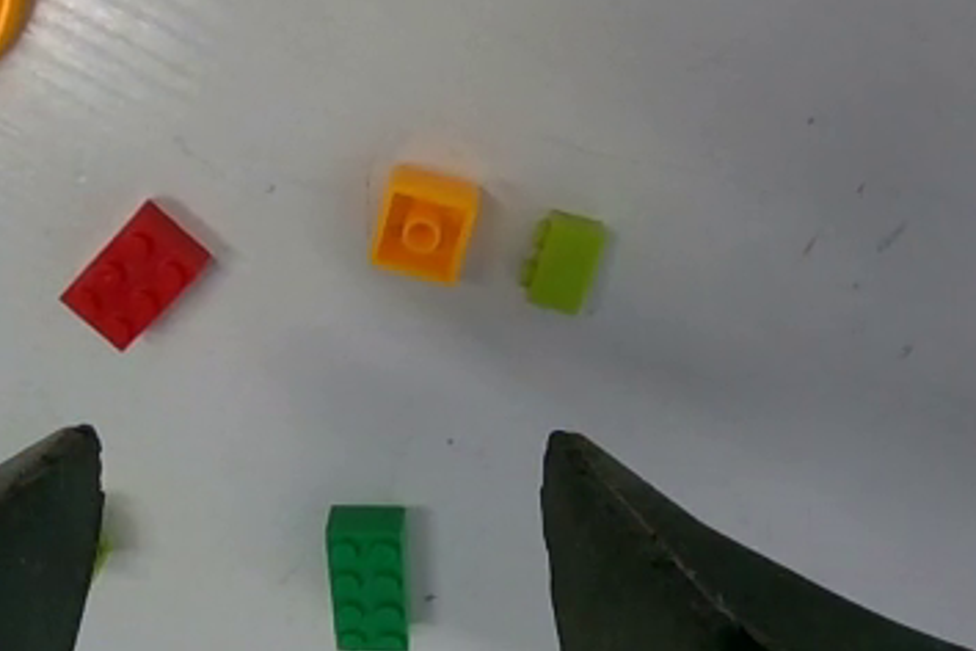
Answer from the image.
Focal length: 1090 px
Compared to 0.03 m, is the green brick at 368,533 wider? no
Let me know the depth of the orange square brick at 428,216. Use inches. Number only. 7.3
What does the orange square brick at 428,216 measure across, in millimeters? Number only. 16
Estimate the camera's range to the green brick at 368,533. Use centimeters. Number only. 22.0
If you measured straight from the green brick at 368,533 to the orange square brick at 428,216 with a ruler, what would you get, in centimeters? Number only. 7.0
